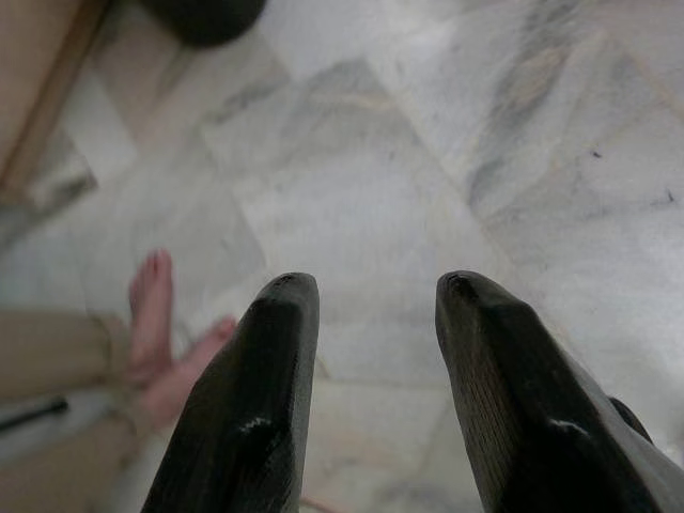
Is it more than 400 millimeters from the camera to the spot at (479, 78)? Yes or no? Answer: yes
Is it more than 1400 millimeters from the camera to the spot at (140, 418)? Yes or no? Answer: no
Is it more than 460 millimeters from the camera to the spot at (325, 447)? Yes or no? Answer: yes
